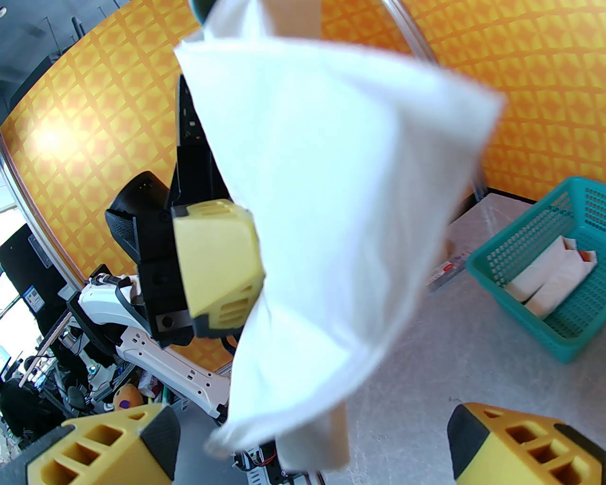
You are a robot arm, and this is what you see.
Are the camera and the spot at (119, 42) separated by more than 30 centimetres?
Yes.
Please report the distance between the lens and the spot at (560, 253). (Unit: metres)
Somewhere near 0.434 metres.
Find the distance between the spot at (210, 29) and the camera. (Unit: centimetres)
I'd say 6.0 centimetres.
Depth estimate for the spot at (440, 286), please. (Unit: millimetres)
I'd estimate 611 millimetres.
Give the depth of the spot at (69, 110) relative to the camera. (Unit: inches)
Approximately 19.2 inches.
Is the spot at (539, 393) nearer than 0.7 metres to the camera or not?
Yes.
